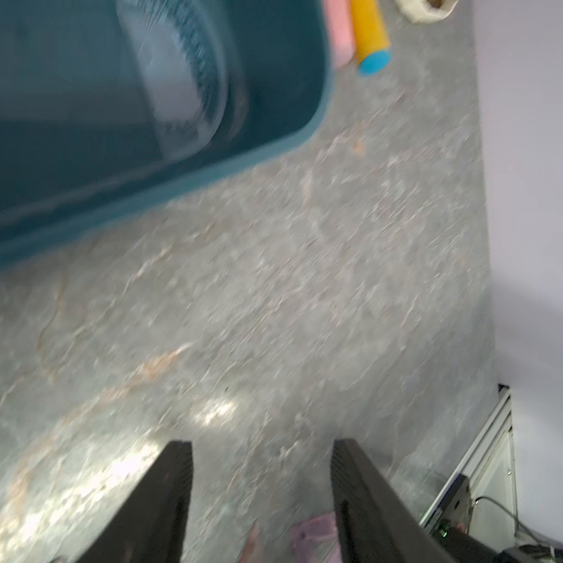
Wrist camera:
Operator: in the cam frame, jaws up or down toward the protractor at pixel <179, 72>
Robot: Up
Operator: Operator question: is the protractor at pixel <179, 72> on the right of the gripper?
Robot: No
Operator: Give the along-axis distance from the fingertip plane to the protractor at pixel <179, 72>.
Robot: Approximately 142 millimeters
